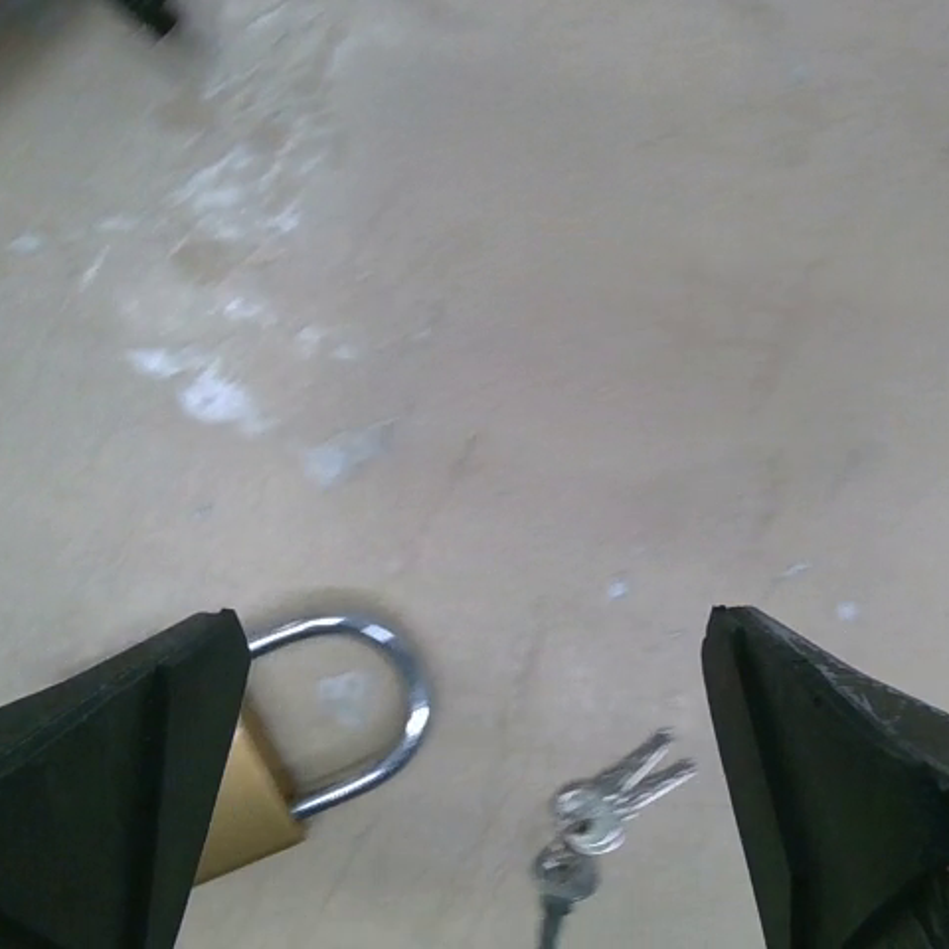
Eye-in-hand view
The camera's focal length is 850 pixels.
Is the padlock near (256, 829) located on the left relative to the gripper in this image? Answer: Yes
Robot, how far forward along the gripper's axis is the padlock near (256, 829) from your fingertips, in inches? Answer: 0.2 in
